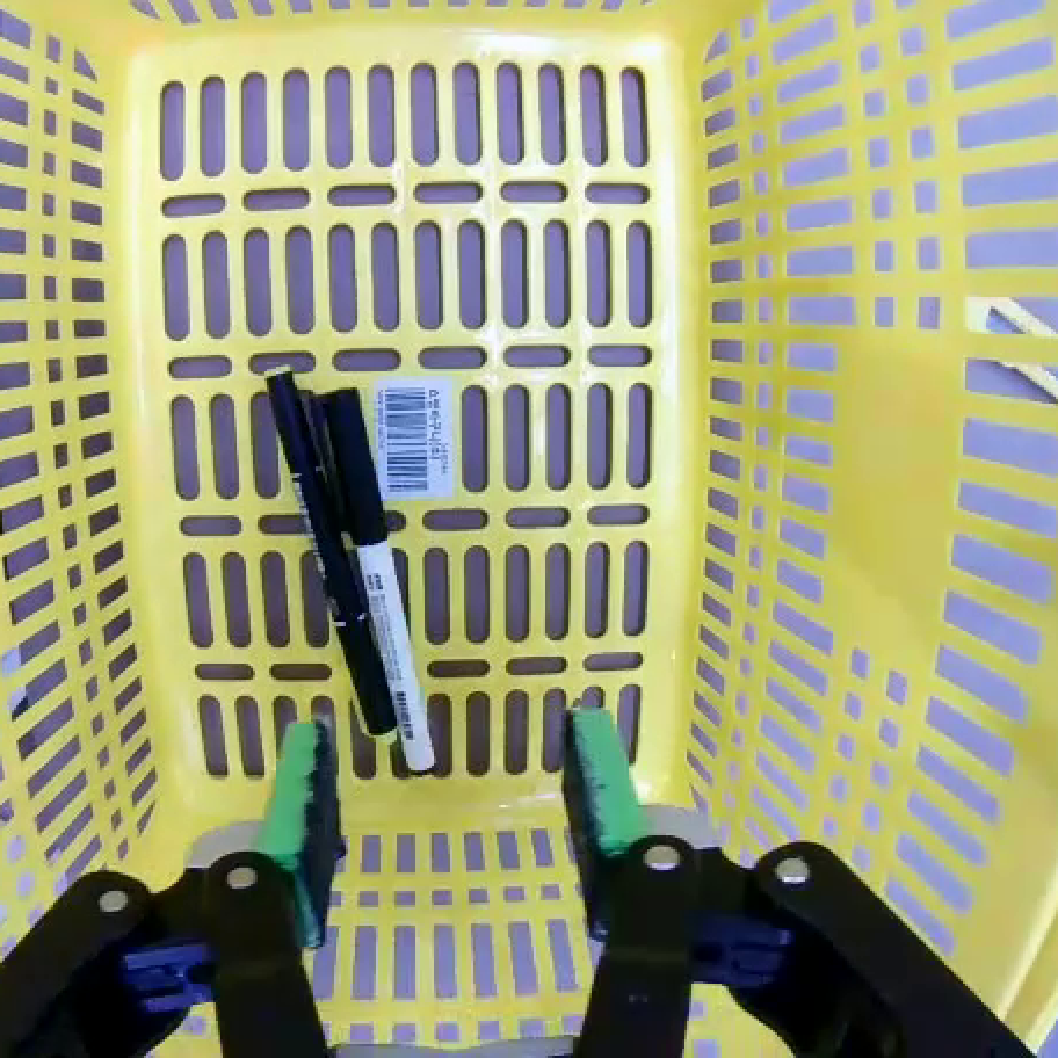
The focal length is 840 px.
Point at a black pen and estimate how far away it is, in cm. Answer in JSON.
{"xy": [293, 418], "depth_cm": 25.6}
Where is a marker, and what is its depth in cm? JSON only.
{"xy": [360, 495], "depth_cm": 26.4}
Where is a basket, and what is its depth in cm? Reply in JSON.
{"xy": [762, 244], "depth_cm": 21.5}
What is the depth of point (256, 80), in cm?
24.7
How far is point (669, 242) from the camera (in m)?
0.259
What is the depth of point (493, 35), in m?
0.243
